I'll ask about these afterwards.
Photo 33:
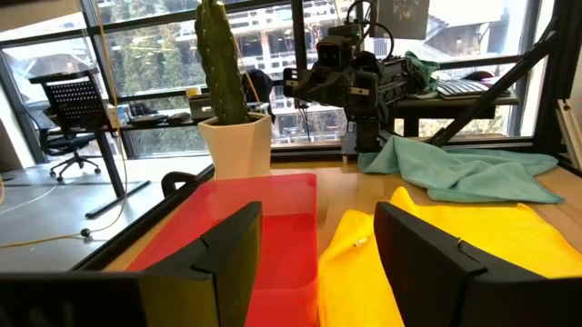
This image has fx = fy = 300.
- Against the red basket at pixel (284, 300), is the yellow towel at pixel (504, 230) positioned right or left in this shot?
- Right.
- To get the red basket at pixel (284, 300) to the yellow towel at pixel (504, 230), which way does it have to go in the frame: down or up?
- Up.
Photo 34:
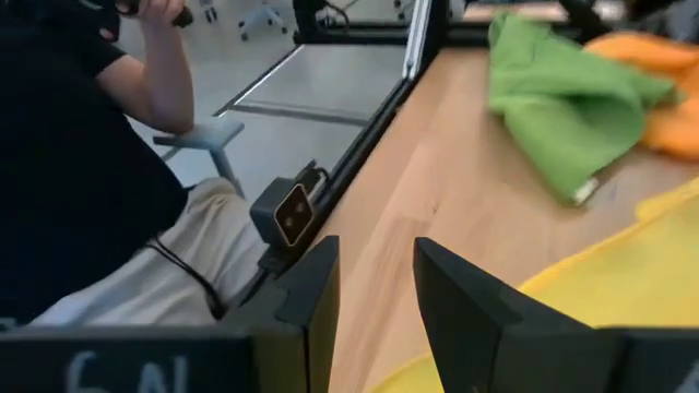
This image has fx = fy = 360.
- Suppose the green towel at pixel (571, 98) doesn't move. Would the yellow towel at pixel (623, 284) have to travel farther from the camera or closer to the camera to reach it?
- Farther.
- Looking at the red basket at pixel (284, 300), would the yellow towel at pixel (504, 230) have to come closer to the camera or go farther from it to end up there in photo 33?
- Closer.
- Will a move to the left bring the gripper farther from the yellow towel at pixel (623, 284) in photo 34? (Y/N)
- Y.
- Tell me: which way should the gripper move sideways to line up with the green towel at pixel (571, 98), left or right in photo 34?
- Right.
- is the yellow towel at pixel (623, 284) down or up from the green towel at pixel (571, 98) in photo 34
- Down.
